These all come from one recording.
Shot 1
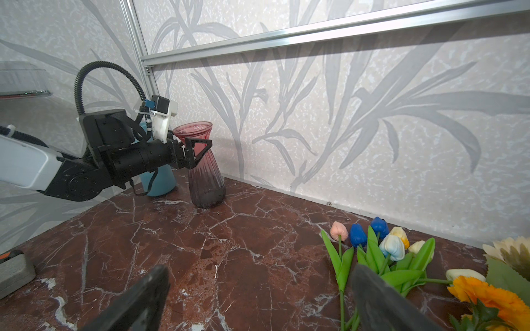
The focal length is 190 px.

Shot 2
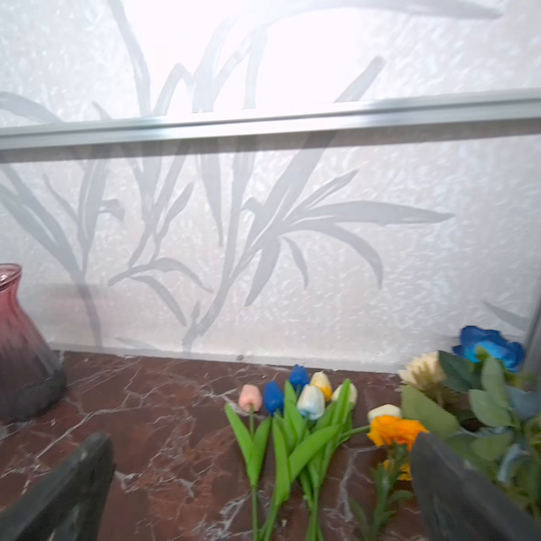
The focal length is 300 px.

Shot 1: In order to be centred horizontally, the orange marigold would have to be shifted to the left.
